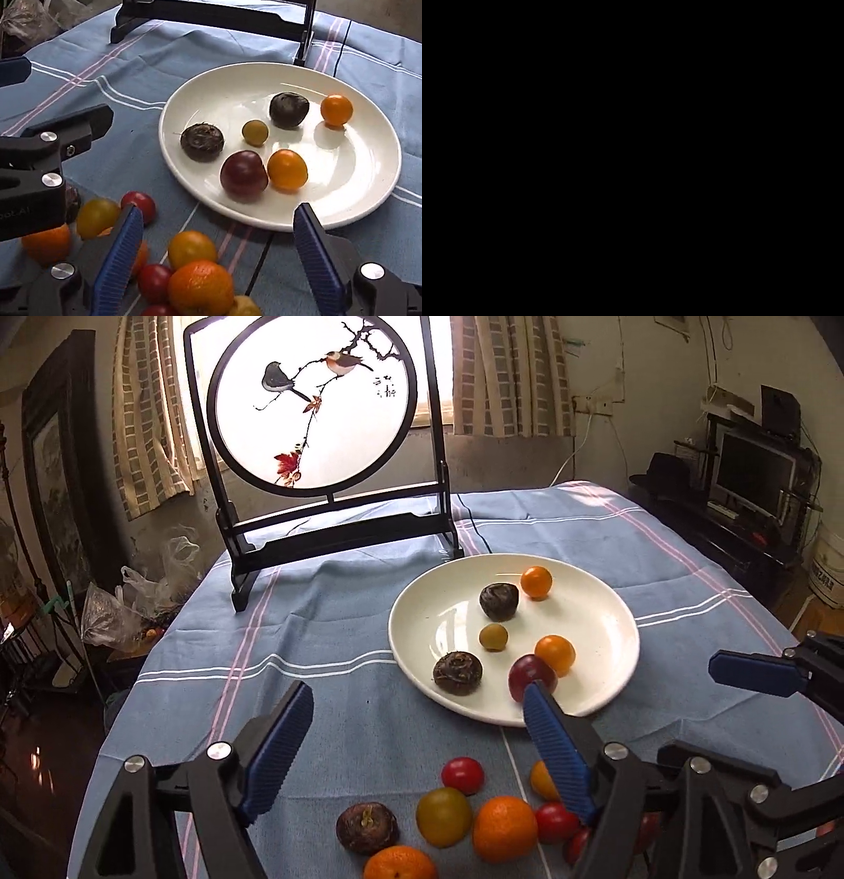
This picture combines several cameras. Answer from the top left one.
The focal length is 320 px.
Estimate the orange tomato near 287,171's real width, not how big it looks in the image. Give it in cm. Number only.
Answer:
3.6
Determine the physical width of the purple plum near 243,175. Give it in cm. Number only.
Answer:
3.9
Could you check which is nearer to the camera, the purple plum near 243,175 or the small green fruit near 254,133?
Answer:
purple plum
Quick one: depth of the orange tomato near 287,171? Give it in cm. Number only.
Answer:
27.3
